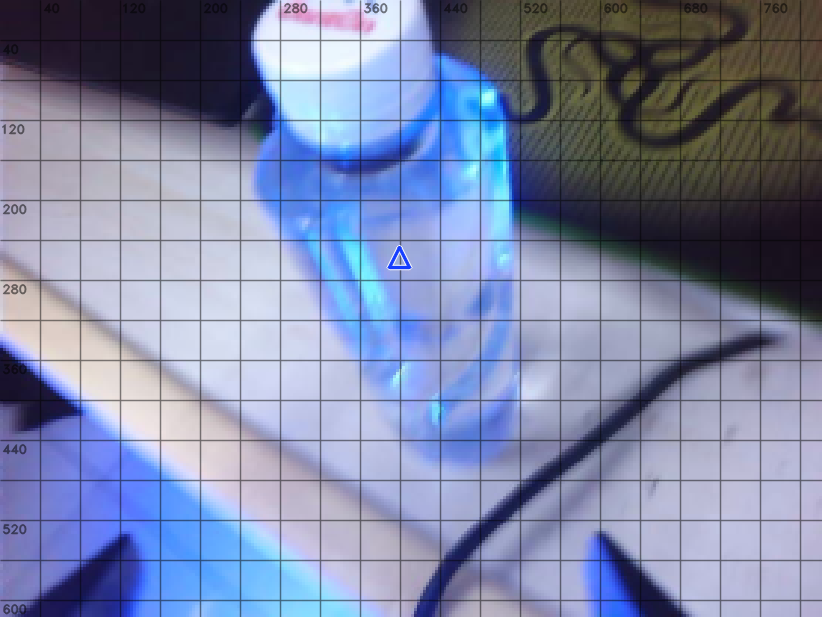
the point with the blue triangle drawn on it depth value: 4.9 in.
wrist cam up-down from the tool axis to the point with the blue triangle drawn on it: Up by 1.0 in.
